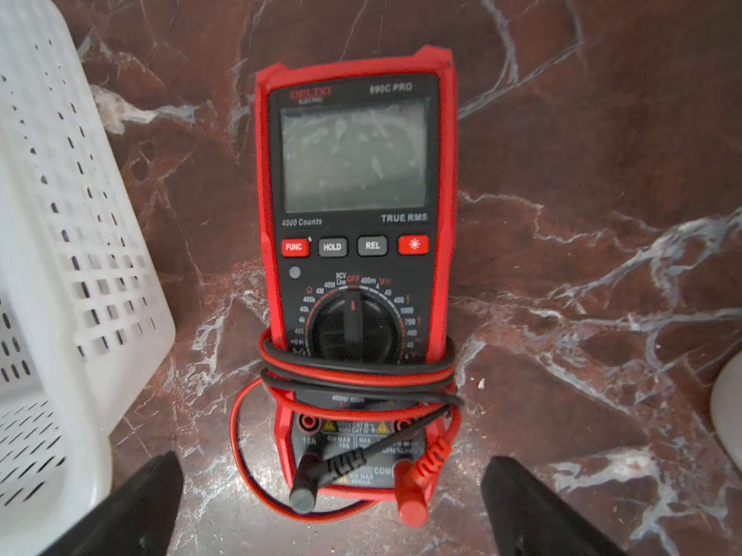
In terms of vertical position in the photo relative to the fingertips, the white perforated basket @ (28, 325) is further up.
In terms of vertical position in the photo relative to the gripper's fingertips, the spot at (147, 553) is further down.
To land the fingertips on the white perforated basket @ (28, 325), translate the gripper 0.087 m left, 0.037 m up and 0.015 m forward.
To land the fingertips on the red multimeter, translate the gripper 0.010 m right, 0.085 m up and 0.076 m forward.
